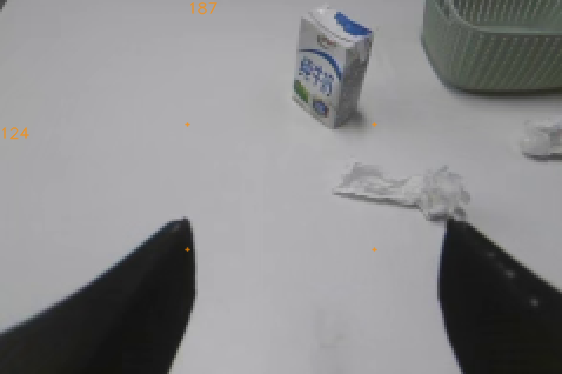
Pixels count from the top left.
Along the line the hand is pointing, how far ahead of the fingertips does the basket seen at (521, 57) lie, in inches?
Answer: 14.3
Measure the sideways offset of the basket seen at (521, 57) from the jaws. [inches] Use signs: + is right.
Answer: 8.2
